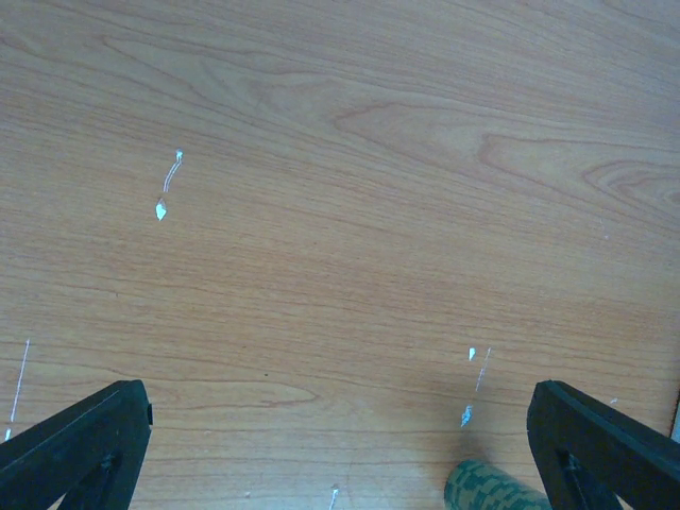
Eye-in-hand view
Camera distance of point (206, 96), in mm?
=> About 237 millimeters.
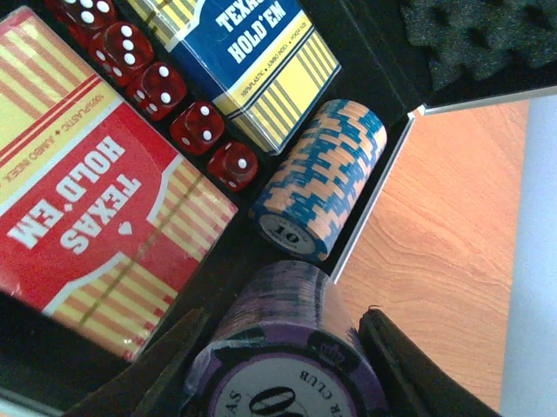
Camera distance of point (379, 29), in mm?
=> About 172 millimeters.
